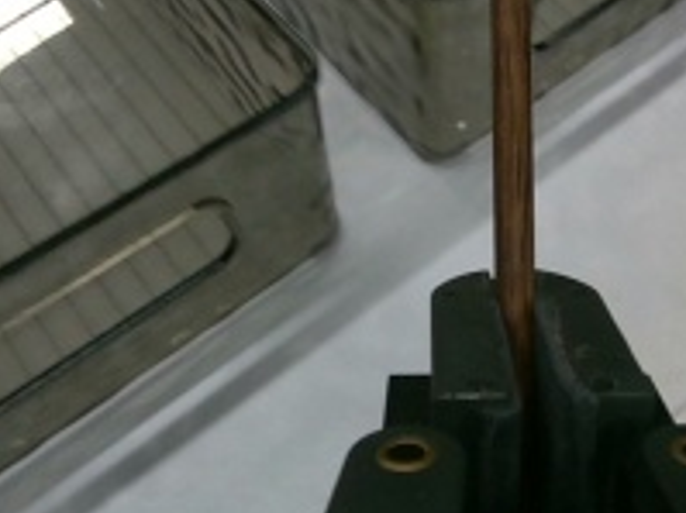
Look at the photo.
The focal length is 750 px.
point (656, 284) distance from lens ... 221 mm
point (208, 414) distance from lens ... 219 mm
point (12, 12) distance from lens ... 296 mm
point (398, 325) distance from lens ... 226 mm
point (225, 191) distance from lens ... 181 mm
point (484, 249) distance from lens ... 234 mm
